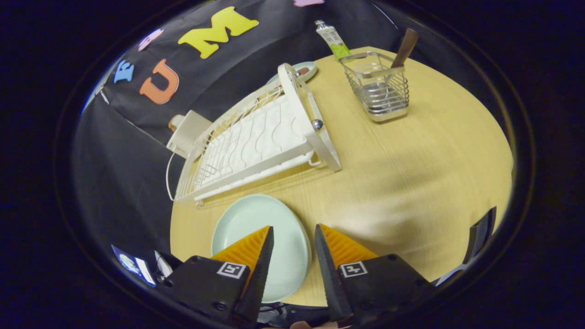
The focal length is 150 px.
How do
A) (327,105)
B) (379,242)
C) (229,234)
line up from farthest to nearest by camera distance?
1. (327,105)
2. (229,234)
3. (379,242)

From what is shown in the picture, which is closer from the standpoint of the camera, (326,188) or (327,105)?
(326,188)

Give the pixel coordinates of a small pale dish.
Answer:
(305, 70)

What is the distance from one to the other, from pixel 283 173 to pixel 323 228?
139 mm

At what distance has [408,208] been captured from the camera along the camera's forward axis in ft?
0.40

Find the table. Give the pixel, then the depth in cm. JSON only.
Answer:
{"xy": [411, 183], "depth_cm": 13.4}

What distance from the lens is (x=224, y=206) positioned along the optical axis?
295 mm

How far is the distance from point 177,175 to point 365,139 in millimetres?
1163

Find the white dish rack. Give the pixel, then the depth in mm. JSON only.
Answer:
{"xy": [255, 141], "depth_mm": 329}

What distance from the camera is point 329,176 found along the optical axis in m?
0.20

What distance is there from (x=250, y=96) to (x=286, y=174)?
0.22 m

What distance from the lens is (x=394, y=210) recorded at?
0.13 metres

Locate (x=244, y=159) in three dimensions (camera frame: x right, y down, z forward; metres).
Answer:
(-0.105, -0.012, 0.317)

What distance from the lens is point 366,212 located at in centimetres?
15.0

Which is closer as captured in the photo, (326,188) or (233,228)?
(326,188)

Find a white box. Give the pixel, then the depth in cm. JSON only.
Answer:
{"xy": [187, 132], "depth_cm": 48.1}

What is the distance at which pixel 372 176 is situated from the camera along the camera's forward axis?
0.552 feet

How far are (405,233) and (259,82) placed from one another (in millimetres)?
843

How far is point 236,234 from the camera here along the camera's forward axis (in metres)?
0.22

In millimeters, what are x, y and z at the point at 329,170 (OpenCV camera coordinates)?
(52, 10, 205)

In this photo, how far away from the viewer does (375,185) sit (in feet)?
0.53

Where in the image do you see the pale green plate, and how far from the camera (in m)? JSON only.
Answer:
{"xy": [255, 220], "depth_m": 0.217}

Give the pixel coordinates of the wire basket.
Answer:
(379,88)
